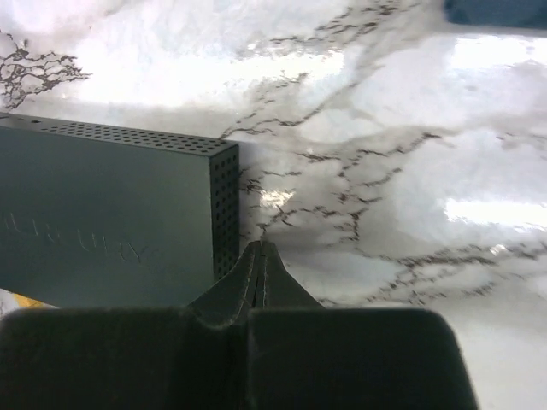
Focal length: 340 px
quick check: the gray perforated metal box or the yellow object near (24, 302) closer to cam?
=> The gray perforated metal box.
